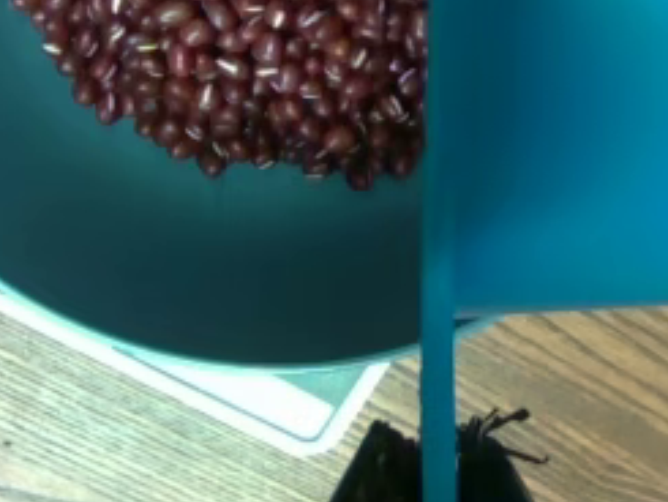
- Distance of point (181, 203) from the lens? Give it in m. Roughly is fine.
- around 0.21 m
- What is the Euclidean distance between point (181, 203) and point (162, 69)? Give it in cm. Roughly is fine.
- around 3 cm
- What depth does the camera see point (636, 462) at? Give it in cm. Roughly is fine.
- around 29 cm
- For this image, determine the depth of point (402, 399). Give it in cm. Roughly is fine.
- around 29 cm
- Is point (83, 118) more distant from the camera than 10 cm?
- yes
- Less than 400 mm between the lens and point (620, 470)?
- yes
